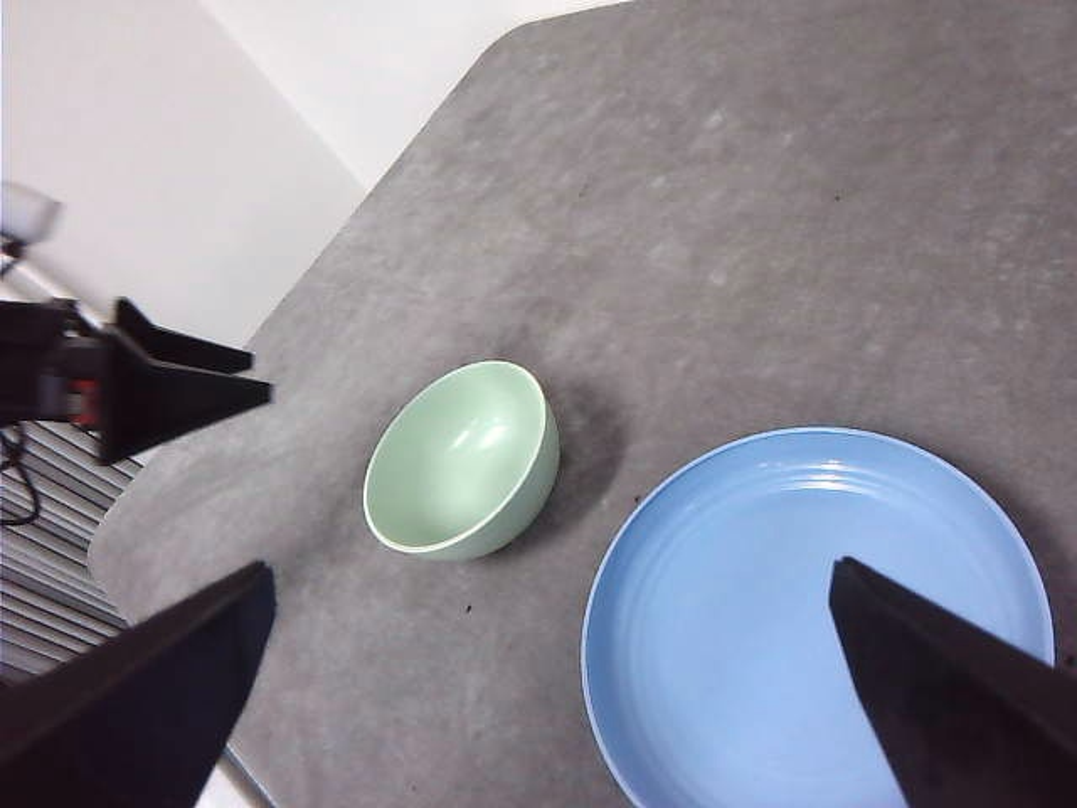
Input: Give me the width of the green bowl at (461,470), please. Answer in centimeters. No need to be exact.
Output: 13 centimeters
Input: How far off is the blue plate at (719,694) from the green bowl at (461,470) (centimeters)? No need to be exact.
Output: Roughly 25 centimeters.
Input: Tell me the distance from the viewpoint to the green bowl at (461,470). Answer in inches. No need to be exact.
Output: About 21 inches.
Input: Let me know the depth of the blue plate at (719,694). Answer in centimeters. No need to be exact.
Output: 35 centimeters from the camera.
